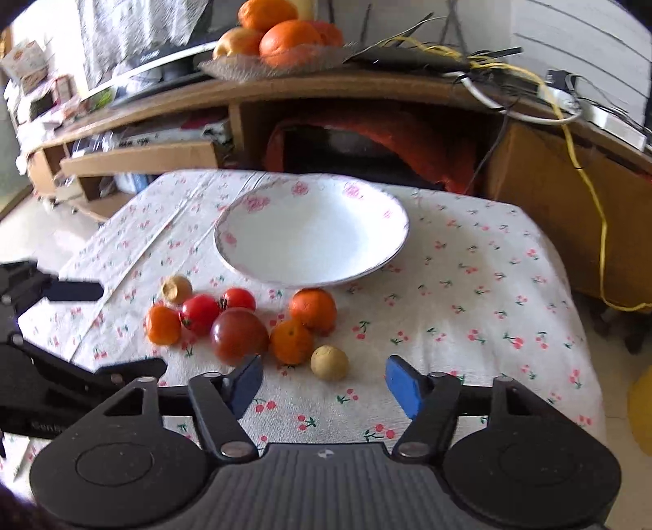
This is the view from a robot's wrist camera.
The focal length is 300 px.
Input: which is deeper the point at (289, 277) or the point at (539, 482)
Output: point at (289, 277)
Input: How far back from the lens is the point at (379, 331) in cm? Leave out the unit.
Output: 22.6
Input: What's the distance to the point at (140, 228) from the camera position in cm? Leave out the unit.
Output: 33.0
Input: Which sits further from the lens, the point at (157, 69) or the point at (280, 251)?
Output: point at (157, 69)
